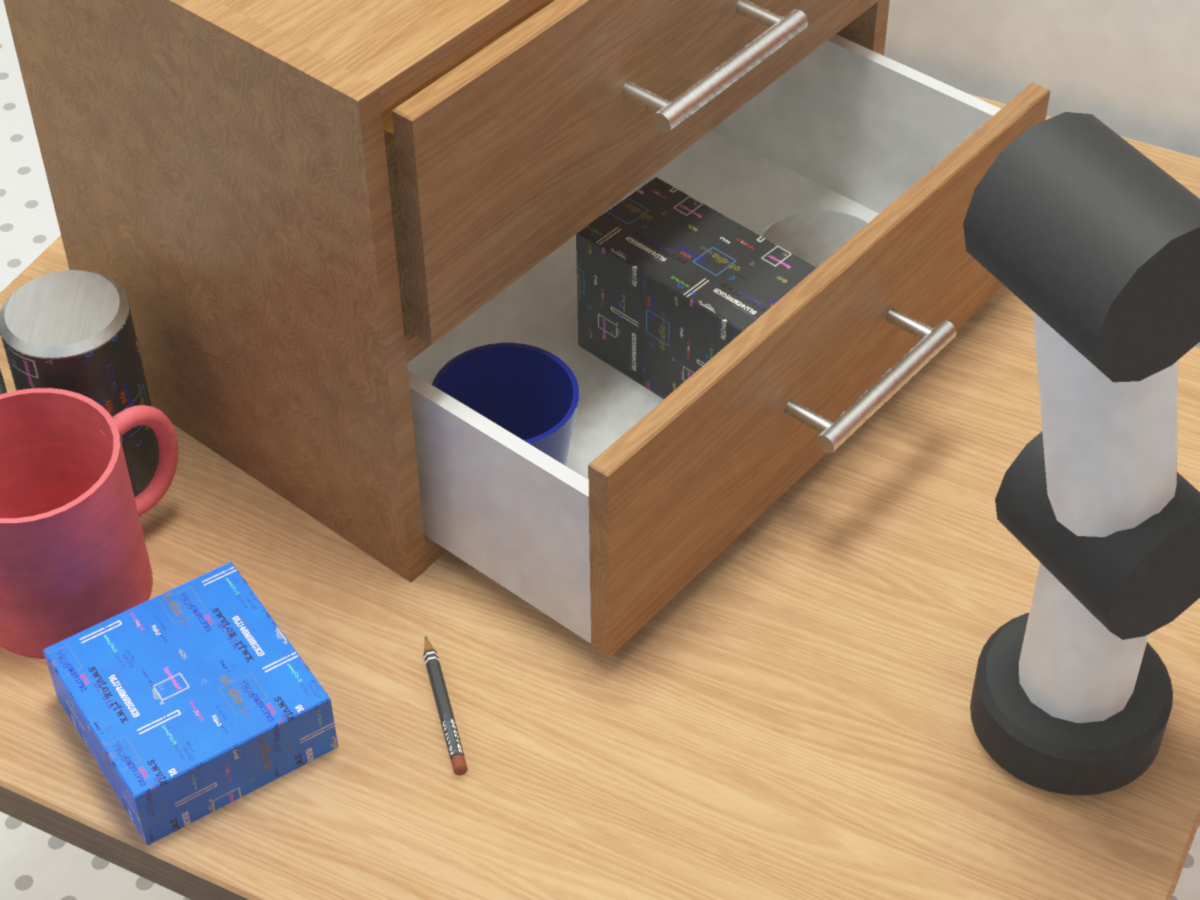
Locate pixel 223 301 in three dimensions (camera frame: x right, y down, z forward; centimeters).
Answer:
(-19.0, -7.5, 108.0)

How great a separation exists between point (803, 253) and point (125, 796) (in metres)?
0.489

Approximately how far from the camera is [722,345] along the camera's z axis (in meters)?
1.125

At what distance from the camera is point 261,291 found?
1.048 metres

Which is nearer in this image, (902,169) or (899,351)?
(899,351)

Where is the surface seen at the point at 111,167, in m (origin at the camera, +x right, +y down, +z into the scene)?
(-0.246, -0.142, 1.078)

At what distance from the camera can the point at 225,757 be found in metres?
1.000

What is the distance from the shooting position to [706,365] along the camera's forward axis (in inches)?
40.24

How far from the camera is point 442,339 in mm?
1228

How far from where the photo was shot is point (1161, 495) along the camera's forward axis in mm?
899

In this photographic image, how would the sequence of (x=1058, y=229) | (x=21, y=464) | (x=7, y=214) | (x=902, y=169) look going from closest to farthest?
(x=1058, y=229)
(x=21, y=464)
(x=902, y=169)
(x=7, y=214)

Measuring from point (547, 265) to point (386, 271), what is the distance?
12.14 inches

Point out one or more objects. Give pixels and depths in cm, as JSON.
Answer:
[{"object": "mug", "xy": [80, 539], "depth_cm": 103.8}]

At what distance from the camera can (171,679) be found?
102.7 centimetres

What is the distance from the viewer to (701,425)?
1.024 meters

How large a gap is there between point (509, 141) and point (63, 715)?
1.191ft

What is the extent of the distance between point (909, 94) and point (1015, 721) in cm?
39.8

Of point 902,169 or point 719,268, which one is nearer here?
point 719,268
